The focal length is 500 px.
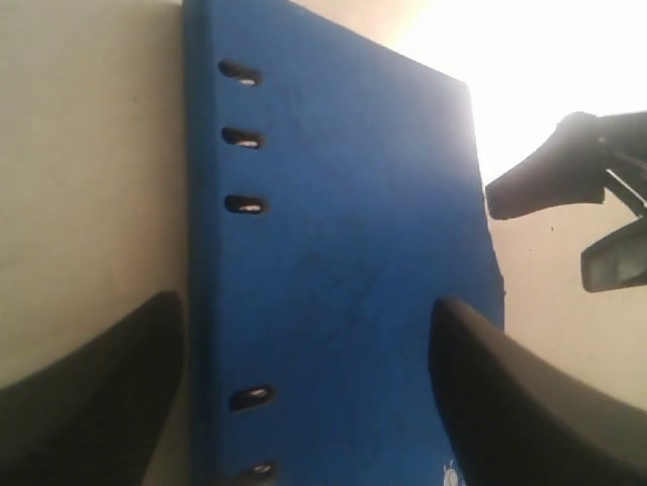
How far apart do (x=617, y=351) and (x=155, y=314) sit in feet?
1.486

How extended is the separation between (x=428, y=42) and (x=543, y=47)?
0.667 feet

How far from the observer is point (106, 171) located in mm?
135

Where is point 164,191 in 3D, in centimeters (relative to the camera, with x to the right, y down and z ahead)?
(-4.6, -0.8, 14.6)

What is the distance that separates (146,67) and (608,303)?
0.440m

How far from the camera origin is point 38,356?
116 mm

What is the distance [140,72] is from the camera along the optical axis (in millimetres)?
147

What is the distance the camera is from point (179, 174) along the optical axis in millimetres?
150

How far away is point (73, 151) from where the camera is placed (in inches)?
5.11

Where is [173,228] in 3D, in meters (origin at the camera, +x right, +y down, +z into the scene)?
(-0.043, 0.002, 0.146)

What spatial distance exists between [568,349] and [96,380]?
35.6 centimetres

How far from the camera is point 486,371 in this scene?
3.70 inches

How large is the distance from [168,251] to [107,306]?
0.022m

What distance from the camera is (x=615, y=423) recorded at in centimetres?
7.1

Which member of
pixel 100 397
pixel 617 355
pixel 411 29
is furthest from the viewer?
pixel 617 355

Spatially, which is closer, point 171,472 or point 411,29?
point 171,472

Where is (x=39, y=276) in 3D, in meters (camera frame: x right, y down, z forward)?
(-0.067, 0.014, 0.120)

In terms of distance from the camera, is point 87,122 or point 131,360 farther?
point 87,122

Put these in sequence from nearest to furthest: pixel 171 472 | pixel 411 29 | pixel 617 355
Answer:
1. pixel 171 472
2. pixel 411 29
3. pixel 617 355

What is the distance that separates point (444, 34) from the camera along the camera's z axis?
0.975 ft

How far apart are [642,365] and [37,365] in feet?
1.787

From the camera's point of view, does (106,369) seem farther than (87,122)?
No

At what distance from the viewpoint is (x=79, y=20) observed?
13.7 cm
